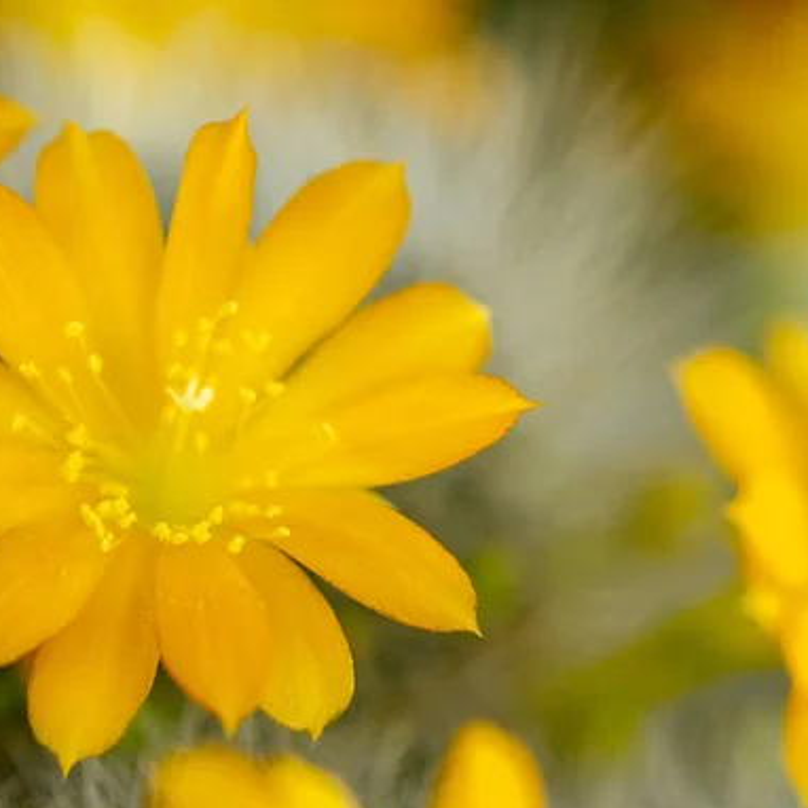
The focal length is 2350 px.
Query: Depth of the yellow flower at pixel (178, 438) from the viewer? Round it.
Result: 0.11 meters
Query: Depth of the flower petal at pixel (394, 434) from the viewer? Round it.
Result: 0.11 meters
Query: Depth of the spot at (405, 551) from the viewer? Round it.
Result: 0.11 meters
Query: Depth of the spot at (11, 424) from the viewer? Round it.
Result: 0.11 meters
